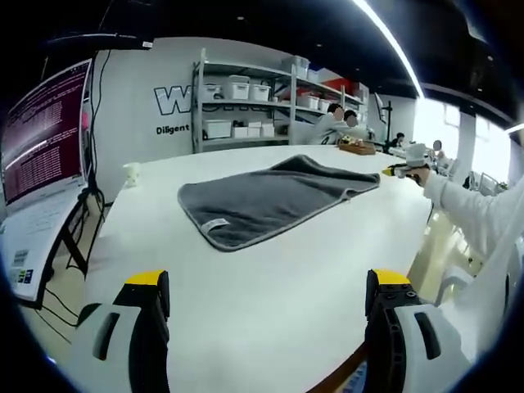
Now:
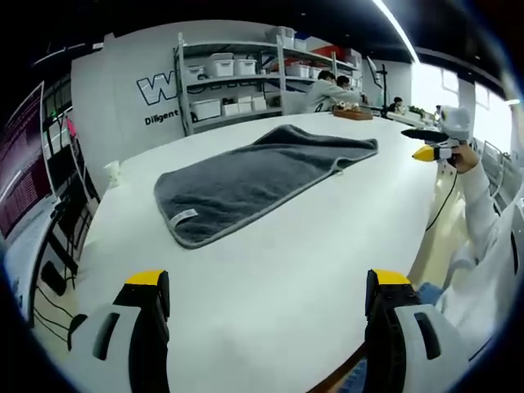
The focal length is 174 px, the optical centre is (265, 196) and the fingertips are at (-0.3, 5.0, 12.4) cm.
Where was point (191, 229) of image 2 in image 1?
[226, 235]
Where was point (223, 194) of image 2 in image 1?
[250, 209]
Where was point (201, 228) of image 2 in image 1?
[235, 235]
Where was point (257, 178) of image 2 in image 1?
[280, 199]
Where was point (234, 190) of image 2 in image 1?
[261, 207]
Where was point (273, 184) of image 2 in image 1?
[294, 205]
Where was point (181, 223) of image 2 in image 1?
[214, 229]
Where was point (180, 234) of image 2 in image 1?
[215, 238]
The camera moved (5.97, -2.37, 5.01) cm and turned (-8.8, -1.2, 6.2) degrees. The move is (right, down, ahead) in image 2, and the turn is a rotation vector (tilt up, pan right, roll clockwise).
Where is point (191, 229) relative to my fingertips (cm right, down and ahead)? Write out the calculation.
In image 1: (226, 235)
Lens distortion: too large to triangulate
Estimated depth ≈ 25.8 cm
Right of the camera ≈ -11.8 cm
Down from the camera ≈ 5.3 cm
From the fingertips = (right, down, depth) - fingertips = (-11.8, 5.3, 25.8) - (-0.3, 5.0, 12.4) = (-11.5, 0.3, 13.4) cm
Between the fingers? no
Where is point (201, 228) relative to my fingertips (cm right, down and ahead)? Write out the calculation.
In image 1: (235, 235)
Lens distortion: too large to triangulate
Estimated depth ≈ 25.8 cm
Right of the camera ≈ -10.1 cm
Down from the camera ≈ 5.1 cm
From the fingertips = (right, down, depth) - fingertips = (-10.1, 5.1, 25.8) - (-0.3, 5.0, 12.4) = (-9.8, 0.1, 13.4) cm
Between the fingers? no
